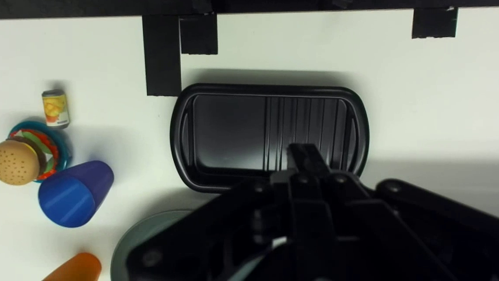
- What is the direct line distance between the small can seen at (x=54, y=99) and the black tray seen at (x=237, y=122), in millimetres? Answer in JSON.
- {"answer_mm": 260}
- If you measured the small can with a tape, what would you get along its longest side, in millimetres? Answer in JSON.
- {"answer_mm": 55}
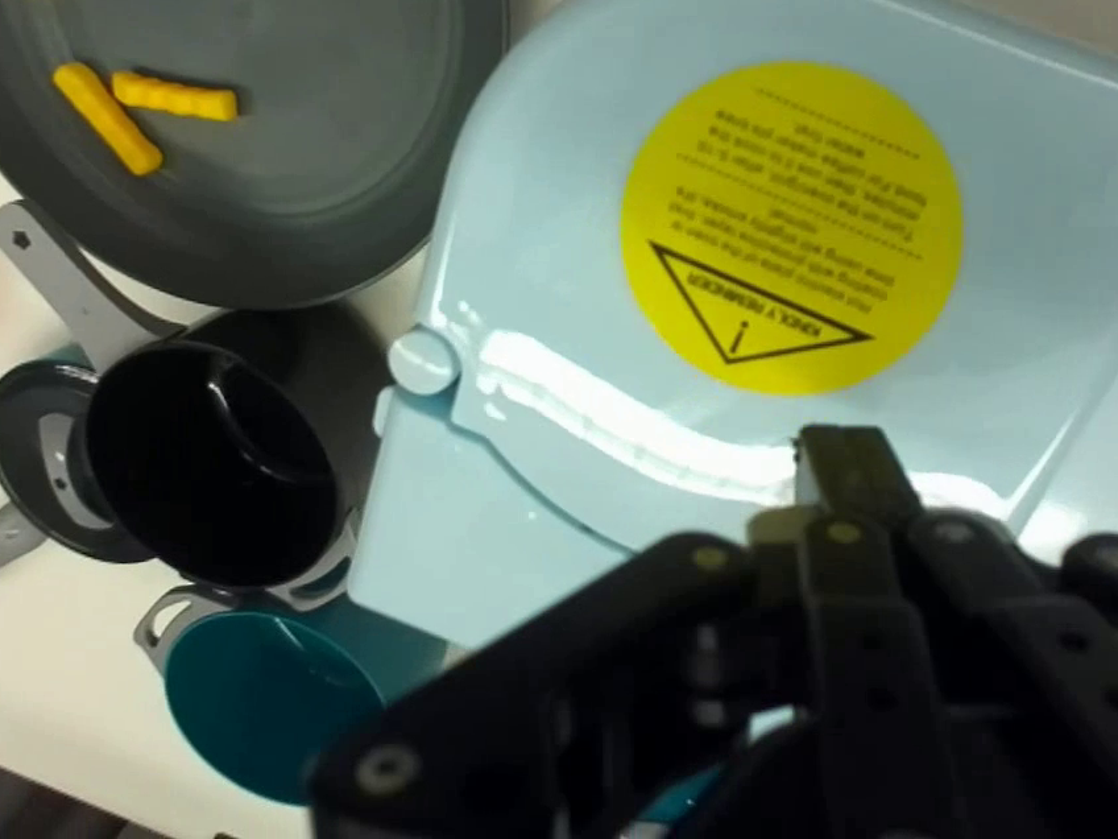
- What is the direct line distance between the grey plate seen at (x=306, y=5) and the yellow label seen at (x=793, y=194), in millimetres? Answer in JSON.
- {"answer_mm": 293}
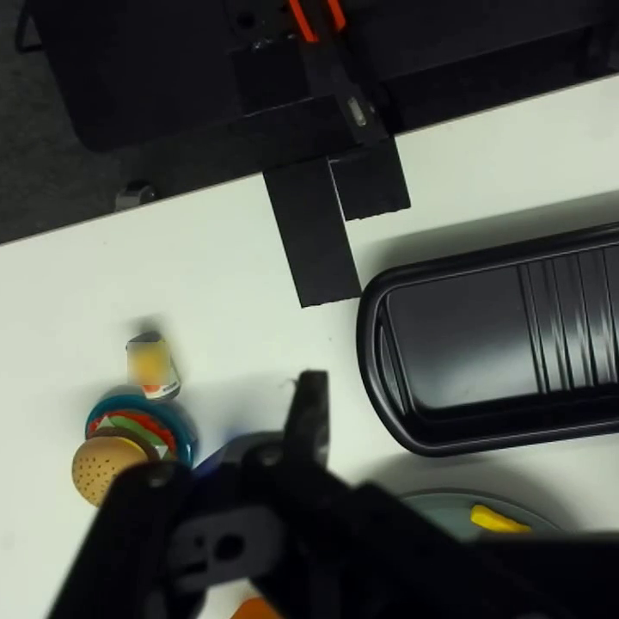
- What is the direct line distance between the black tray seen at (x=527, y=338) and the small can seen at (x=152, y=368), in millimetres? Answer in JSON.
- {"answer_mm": 299}
